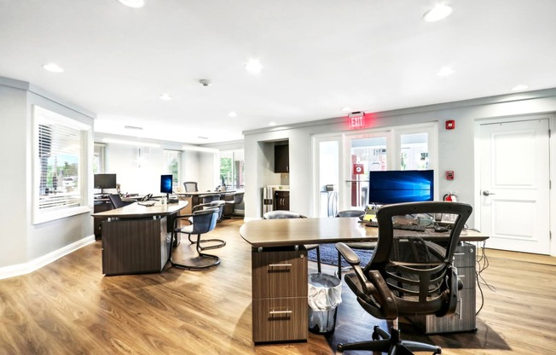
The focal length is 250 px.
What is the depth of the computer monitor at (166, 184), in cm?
435.9
